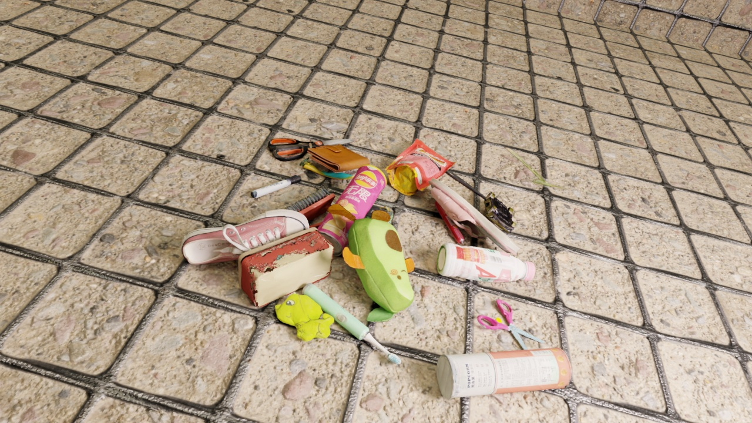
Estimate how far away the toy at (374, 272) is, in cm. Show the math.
Edge pixels: (353, 220), (391, 318)
Physical span across the line of sight ≈ 19.9 cm
Apparent span = √((391 − 353)² + (318 − 220)²) = 105 px
Focal length ≈ 540 px
Depth = focal length × physical span ÷ apparent span = 540 × 19.9 ÷ 105 = 102.3 cm
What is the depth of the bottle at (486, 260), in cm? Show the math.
Edge pixels: (437, 258), (535, 272)
Physical span across the line of sight ≈ 20.2 cm
Apparent span = √((535 − 437)² + (272 − 258)²) = 99 px
Depth = focal length × physical span ÷ apparent span = 540 × 20.2 ÷ 99 = 110.2 cm
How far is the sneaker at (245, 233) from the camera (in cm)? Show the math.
Edge pixels: (182, 253), (308, 220)
Physical span across the line of sight ≈ 24.1 cm
Apparent span = √((308 − 182)² + (253 − 220)²) = 130 px
Depth = focal length × physical span ÷ apparent span = 540 × 24.1 ÷ 130 = 100.1 cm
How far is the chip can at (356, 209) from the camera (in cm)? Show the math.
Edge pixels: (377, 167), (328, 241)
Physical span across the line of sight ≈ 18.4 cm
Apparent span = √((377 − 328)² + (241 − 167)²) = 89 px
Depth = focal length × physical span ÷ apparent span = 540 × 18.4 ÷ 89 = 111.6 cm
